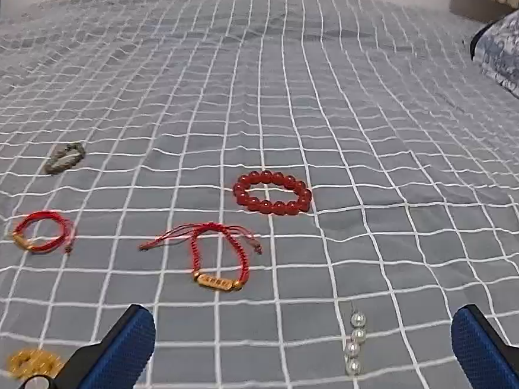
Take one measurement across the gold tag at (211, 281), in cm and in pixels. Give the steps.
Physical size: about 3.5 cm
Endpoints: (195, 278), (235, 287)
Size in the image = sqrt((235 - 195)^2 + (287 - 278)^2) = 41 px
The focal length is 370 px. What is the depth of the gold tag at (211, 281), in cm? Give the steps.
Depth = focal length * physical size / size in the image = 370 * 3.5 / 41 = 31.6 cm
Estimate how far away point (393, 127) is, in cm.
53.9
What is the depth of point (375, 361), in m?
0.261
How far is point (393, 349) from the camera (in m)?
0.270
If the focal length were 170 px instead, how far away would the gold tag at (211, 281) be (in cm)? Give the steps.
Depth = focal length * physical size / size in the image = 170 * 3.5 / 41 = 14.5 cm
